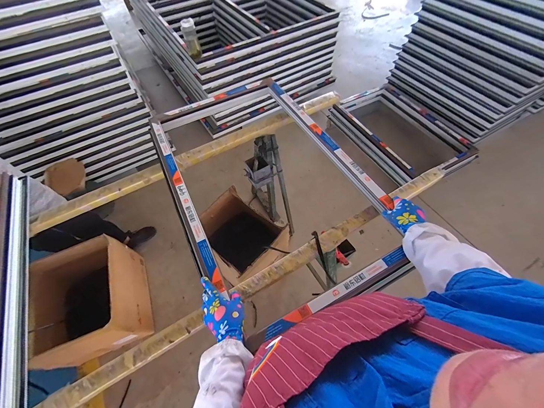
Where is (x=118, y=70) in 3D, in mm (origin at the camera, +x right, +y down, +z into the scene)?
(-969, -847, 1453)

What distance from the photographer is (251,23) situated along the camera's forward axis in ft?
7.400

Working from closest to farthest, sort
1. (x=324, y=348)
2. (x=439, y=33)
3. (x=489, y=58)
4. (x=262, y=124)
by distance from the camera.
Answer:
(x=324, y=348) < (x=262, y=124) < (x=489, y=58) < (x=439, y=33)

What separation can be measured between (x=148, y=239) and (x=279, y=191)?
1.038m

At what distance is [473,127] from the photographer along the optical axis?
205.4 centimetres

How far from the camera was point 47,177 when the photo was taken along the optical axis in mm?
1541

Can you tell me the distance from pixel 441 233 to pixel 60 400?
0.956 meters

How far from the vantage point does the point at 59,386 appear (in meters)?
1.118

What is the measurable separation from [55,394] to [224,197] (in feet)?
3.208

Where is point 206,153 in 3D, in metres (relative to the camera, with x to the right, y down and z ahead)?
(-0.271, -0.209, 0.954)

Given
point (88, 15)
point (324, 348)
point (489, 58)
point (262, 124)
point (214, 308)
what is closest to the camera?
point (324, 348)

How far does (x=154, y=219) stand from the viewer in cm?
169.7

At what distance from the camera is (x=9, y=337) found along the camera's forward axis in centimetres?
59.0

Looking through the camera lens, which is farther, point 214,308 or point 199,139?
point 199,139

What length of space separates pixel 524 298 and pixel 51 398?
0.900m

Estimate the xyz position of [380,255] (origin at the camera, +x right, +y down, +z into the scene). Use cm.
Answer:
(76.1, 36.2, 161.5)

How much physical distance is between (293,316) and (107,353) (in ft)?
4.485

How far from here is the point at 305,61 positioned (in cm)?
229.4

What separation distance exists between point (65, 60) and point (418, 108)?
2.712 meters

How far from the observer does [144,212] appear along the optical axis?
1661 millimetres

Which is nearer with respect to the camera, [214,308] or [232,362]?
[232,362]

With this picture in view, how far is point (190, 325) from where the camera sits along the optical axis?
0.598 m

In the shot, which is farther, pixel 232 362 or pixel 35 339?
pixel 35 339
